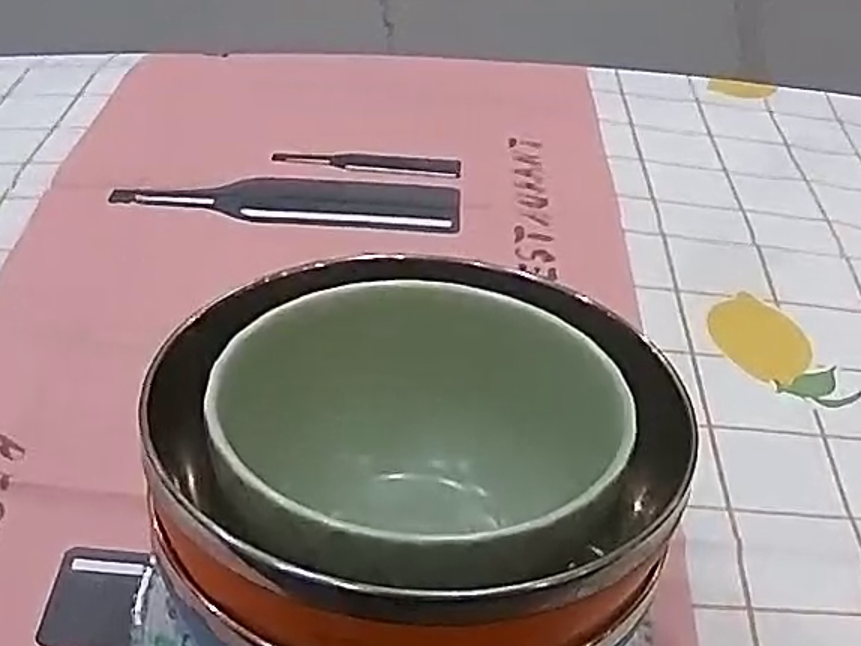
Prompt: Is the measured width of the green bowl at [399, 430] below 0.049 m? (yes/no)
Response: No.

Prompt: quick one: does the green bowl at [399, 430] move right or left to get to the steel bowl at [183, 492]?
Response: Left.

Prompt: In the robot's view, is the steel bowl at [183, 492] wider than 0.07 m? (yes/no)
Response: Yes.

